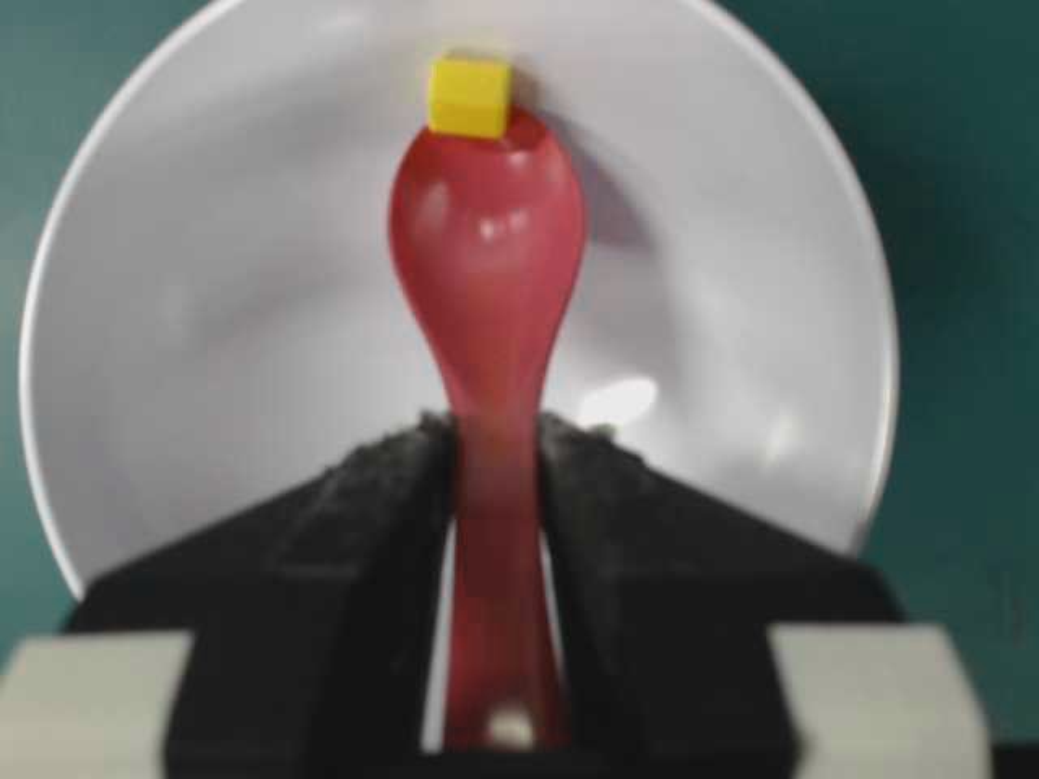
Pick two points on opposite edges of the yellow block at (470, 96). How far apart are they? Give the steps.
Actual size: about 1.5 cm
Endpoints: (427, 92), (509, 101)
Size in pixels = sqrt((509 - 427)^2 + (101 - 92)^2) = 82 px
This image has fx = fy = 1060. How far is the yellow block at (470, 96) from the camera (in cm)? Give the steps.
Depth = focal length * actual size / size in pixels = 1060 * 1.5 / 82 = 19.4 cm
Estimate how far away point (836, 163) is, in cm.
17.6
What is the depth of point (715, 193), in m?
0.21
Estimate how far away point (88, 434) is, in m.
0.19
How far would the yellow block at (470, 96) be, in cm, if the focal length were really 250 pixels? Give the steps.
Depth = focal length * actual size / size in pixels = 250 * 1.5 / 82 = 4.6 cm
